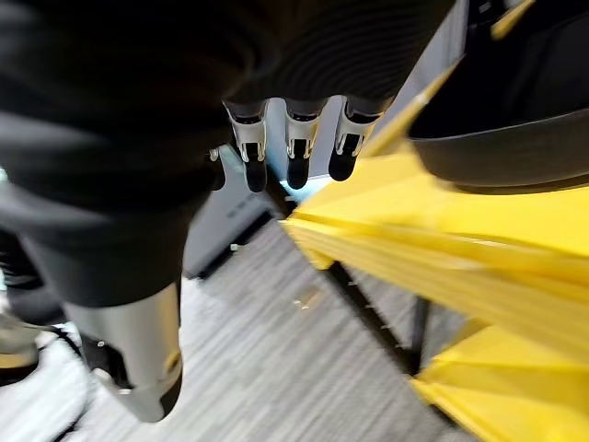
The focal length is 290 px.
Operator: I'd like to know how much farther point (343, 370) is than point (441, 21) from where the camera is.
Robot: ~78.9 cm
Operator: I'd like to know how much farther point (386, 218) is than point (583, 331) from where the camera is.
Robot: ~10.8 cm
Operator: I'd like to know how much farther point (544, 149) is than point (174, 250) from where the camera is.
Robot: ~8.2 cm
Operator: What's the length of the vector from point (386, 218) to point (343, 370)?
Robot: ~76.8 cm
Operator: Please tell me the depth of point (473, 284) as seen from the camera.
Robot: ~15.2 cm
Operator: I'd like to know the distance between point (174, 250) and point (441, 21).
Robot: ~8.4 cm
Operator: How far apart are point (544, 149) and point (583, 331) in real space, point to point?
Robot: ~8.6 cm
